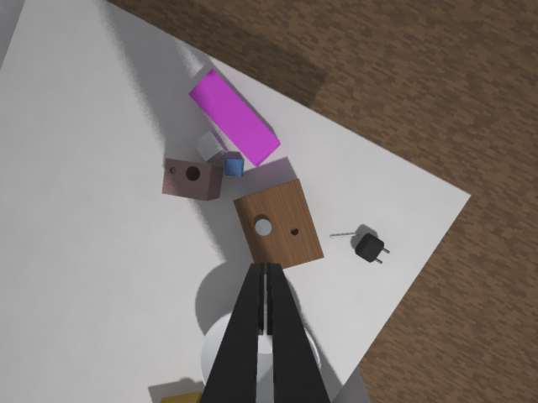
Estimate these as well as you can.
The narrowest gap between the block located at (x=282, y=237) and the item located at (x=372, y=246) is 2.0 inches.
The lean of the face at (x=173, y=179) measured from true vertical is 90°.
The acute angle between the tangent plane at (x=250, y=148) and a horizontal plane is 0°.
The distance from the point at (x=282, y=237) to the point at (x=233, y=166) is 5.1 inches.
